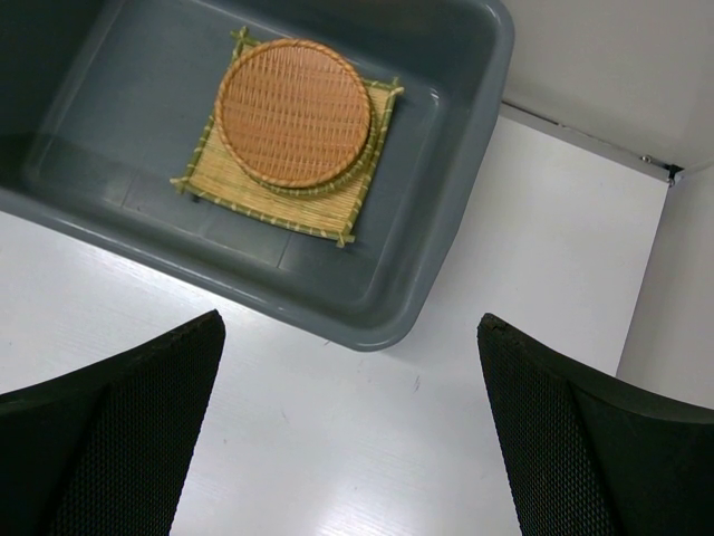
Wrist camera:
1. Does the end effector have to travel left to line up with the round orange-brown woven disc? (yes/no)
yes
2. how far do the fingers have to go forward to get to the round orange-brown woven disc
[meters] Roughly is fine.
Roughly 0.39 m ahead of the tips.
